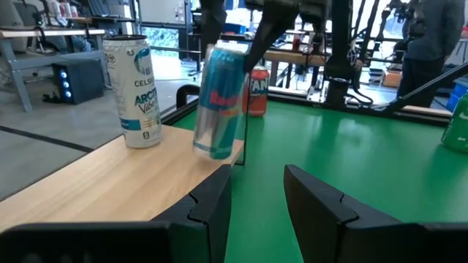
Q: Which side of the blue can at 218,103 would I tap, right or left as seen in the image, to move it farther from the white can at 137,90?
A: Left
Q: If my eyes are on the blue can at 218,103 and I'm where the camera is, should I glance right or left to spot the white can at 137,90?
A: Left
